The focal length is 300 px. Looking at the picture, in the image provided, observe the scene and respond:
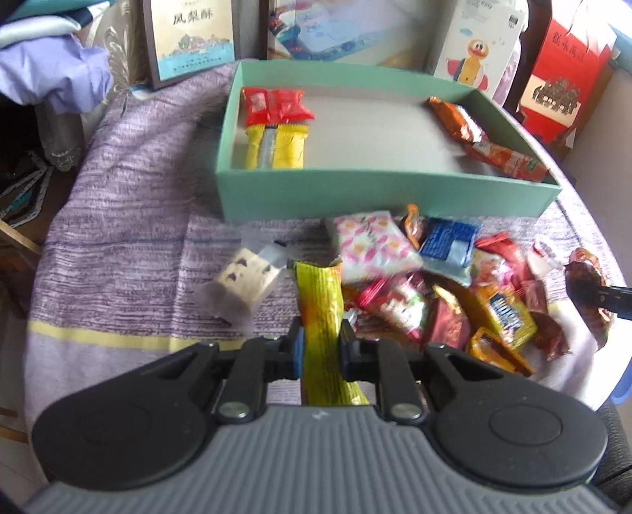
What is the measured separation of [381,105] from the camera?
1.265ft

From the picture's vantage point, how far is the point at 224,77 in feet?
1.31

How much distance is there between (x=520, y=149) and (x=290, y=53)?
41.7cm

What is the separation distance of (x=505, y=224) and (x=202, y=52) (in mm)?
524

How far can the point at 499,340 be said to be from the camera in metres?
0.19

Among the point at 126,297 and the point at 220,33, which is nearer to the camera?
the point at 126,297

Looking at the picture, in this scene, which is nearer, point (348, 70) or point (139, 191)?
point (139, 191)

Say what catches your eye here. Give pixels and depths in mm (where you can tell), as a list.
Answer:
- long yellow-green snack packet [321, 312]: 134 mm
- teal box [379, 194]: 241 mm
- purple tablecloth [118, 245]: 217 mm
- red carton [565, 79]

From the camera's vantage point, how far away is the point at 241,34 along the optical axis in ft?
1.35

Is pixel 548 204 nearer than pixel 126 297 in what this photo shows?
No

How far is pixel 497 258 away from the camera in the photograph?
221 mm

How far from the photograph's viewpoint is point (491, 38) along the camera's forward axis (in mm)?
354

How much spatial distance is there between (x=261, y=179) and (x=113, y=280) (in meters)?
0.15

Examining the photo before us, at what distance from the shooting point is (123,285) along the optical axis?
198 mm

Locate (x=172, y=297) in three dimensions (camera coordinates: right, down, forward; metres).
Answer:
(-0.109, 0.033, 0.201)

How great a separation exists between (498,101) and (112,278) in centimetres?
89.7

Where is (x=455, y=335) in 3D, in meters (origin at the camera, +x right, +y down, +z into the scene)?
(0.100, 0.059, 0.191)

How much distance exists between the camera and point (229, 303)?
0.20m
